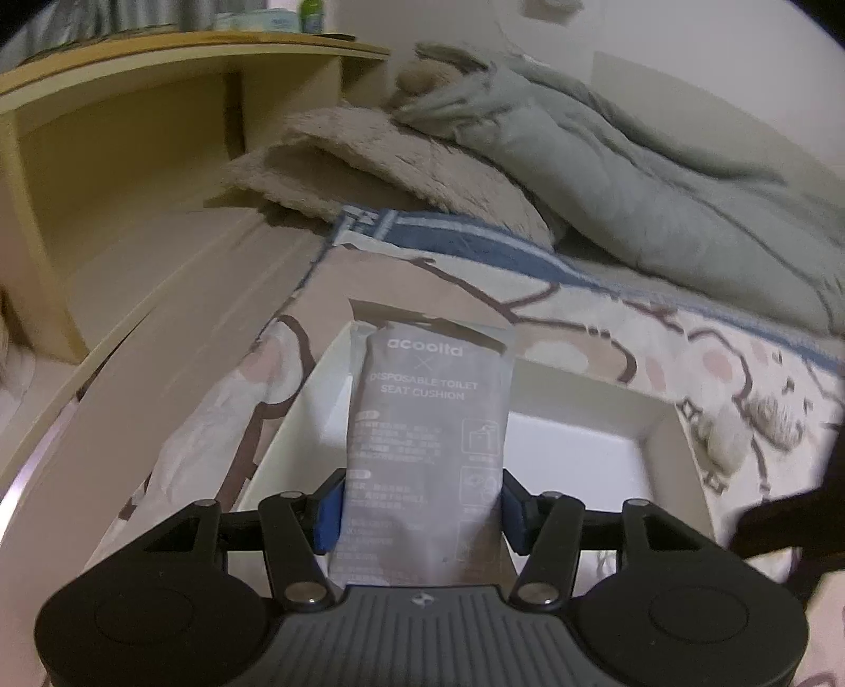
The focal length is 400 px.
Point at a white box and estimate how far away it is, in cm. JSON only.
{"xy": [597, 442], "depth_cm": 29.9}
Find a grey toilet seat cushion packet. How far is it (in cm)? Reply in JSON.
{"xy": [421, 518], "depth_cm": 13.2}
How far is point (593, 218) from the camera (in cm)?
51.6
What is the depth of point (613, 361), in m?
0.373
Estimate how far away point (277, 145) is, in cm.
47.9
